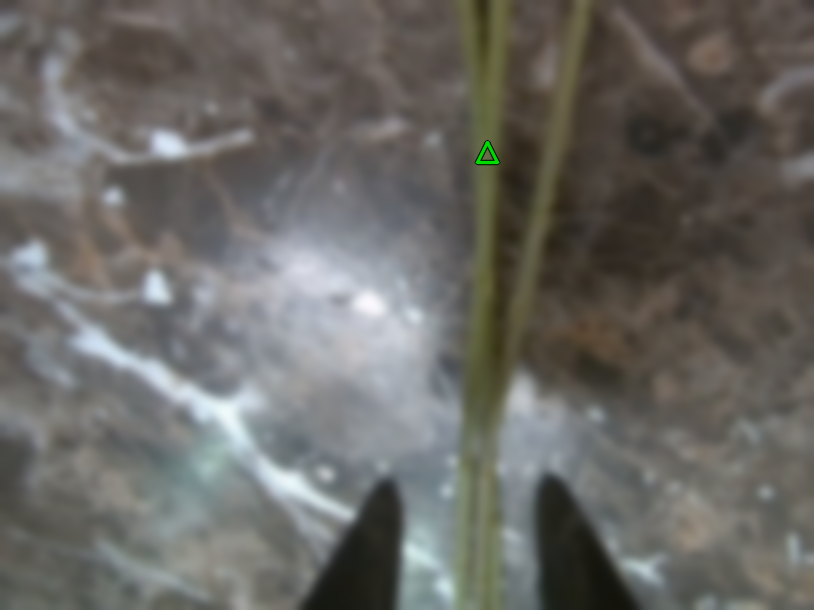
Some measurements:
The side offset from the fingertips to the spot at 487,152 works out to 4 mm to the right.
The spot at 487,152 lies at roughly 97 mm from the camera.
